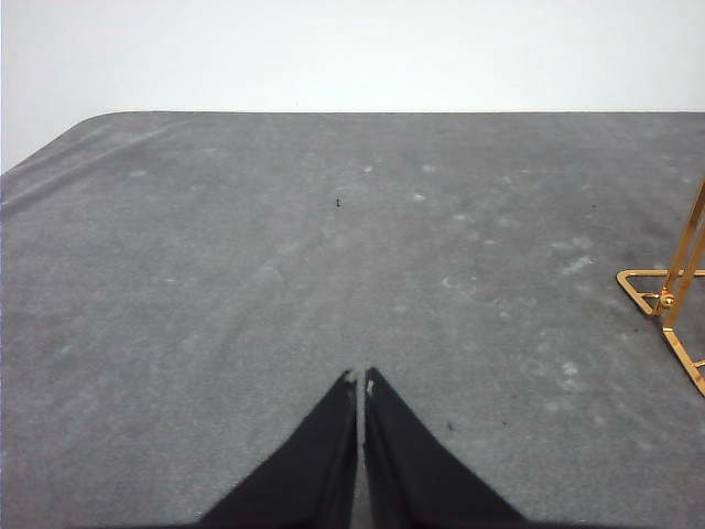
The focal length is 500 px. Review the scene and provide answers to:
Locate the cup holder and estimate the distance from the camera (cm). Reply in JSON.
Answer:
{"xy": [671, 303], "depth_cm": 30.9}

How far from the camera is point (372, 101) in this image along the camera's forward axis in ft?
2.327

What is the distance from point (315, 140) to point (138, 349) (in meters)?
0.382

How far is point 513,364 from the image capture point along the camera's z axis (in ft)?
0.963

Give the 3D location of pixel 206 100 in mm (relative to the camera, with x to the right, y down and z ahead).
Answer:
(-217, -231, 706)

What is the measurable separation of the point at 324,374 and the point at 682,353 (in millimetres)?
212

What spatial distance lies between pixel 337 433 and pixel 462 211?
389 mm

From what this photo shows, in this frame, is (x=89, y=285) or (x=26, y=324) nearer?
(x=26, y=324)

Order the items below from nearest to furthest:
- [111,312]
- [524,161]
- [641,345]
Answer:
1. [641,345]
2. [111,312]
3. [524,161]

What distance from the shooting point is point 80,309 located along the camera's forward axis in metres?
0.339

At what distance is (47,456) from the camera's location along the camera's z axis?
0.243m

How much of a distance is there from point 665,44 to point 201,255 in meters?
0.665

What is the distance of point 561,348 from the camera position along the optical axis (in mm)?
304

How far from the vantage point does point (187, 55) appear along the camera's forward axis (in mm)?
673

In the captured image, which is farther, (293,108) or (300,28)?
(293,108)

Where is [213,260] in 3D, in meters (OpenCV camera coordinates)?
(-0.115, -0.003, 0.389)

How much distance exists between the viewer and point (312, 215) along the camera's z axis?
0.451m

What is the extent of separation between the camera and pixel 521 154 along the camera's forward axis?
572mm
